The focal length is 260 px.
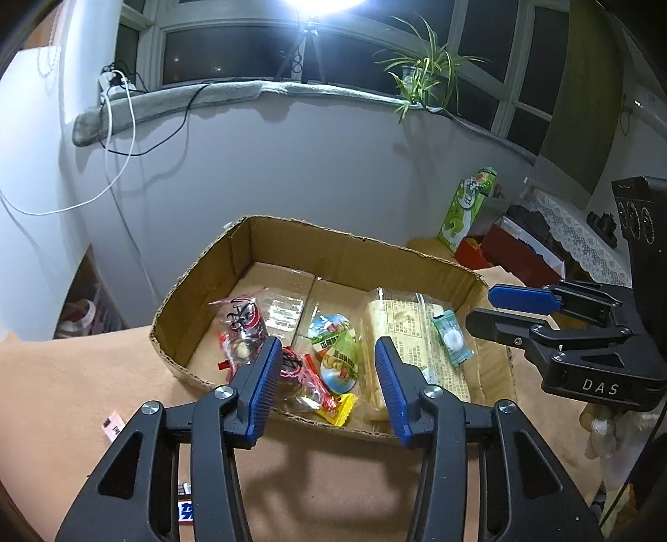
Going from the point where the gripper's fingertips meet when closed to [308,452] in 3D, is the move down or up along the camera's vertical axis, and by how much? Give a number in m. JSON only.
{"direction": "down", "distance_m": 0.092}

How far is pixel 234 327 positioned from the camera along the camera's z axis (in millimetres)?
176

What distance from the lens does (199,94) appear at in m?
0.351

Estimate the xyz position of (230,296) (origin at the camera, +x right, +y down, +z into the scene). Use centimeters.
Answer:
(-9.9, 1.9, 24.3)

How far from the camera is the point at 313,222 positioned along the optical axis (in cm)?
66.6

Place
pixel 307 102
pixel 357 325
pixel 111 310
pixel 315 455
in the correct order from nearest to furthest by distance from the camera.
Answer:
pixel 315 455
pixel 357 325
pixel 307 102
pixel 111 310

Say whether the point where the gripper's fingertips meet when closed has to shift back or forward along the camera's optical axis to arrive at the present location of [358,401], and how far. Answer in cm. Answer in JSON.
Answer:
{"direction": "forward", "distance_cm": 4.4}

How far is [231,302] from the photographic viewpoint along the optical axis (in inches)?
7.54

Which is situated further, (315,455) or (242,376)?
(315,455)

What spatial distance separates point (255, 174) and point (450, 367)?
525mm

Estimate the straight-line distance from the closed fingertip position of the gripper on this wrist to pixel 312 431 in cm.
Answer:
8.9

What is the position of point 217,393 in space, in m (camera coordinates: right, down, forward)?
(-0.038, 0.039, 0.074)

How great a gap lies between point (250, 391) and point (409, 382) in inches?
2.19

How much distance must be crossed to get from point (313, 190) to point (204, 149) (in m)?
0.280

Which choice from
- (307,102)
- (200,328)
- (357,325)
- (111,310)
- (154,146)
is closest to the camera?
(200,328)

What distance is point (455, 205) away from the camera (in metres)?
0.786

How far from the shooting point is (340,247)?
254 millimetres

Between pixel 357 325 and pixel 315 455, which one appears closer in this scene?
pixel 315 455

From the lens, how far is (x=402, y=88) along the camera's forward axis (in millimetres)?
430

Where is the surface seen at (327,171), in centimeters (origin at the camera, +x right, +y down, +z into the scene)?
(-0.4, -25.3, 58.0)

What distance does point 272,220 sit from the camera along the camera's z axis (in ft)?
0.814

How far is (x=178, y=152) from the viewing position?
0.419 metres

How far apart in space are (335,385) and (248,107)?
0.511 meters

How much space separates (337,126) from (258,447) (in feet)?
1.925

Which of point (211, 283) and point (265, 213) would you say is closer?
point (211, 283)

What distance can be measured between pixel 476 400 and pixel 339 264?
0.187 m

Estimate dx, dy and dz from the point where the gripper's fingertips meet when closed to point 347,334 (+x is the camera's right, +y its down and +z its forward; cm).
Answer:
(1.5, 1.1, 7.4)
